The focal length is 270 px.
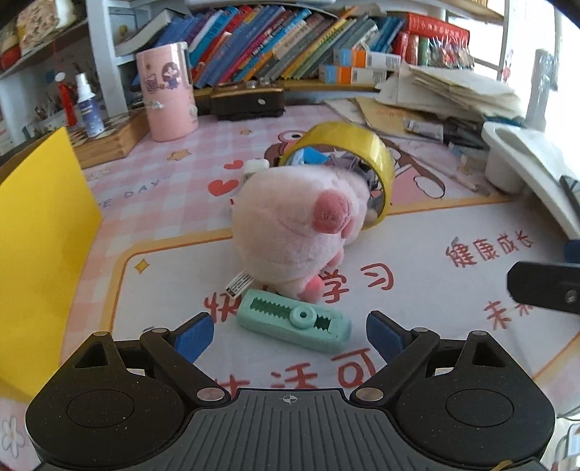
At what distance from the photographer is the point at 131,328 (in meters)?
0.160

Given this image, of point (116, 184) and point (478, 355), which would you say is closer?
point (478, 355)

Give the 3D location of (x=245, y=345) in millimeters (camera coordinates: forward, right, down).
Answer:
(155, -28, 58)

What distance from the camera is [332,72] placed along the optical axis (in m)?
0.468

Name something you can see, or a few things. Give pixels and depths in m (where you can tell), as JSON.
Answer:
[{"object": "black case", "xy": [247, 99], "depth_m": 0.400}, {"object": "pink plush paw", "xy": [294, 232], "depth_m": 0.135}, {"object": "pink canister", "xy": [169, 90], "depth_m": 0.326}, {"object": "spray bottle", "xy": [89, 105], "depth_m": 0.295}, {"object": "mint green correction tape dispenser", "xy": [294, 324], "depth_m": 0.147}, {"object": "yellow box", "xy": [40, 246]}]

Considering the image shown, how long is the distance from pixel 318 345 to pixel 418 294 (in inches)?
3.34

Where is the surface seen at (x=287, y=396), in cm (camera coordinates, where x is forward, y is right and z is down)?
(5.9, -0.1, 3.6)

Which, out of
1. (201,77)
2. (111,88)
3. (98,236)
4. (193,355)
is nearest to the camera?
(193,355)

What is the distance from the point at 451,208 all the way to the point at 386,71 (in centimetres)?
41.8

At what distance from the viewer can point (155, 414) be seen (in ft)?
0.159

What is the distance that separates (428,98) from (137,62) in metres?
0.511

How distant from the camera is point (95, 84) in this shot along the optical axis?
478mm

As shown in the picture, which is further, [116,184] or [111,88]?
[111,88]

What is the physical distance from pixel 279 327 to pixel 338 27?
1.995ft

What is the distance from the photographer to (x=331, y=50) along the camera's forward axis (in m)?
0.470

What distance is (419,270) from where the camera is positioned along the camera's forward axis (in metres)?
0.193

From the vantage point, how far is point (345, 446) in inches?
1.70

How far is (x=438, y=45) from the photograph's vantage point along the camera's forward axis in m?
0.446
